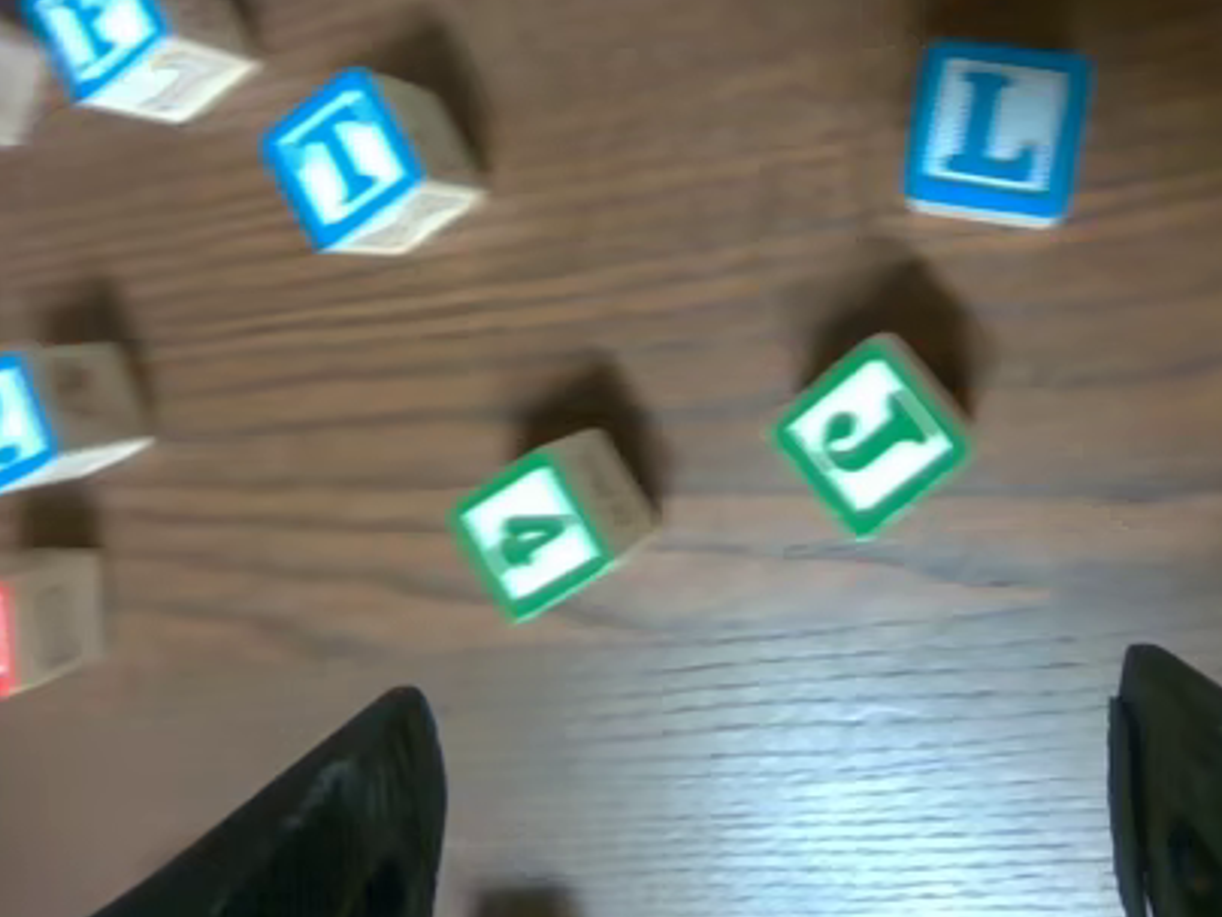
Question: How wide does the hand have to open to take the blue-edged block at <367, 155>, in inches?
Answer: Best guess: 1.7 in.

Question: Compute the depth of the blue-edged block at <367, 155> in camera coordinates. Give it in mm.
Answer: The depth is 213 mm.

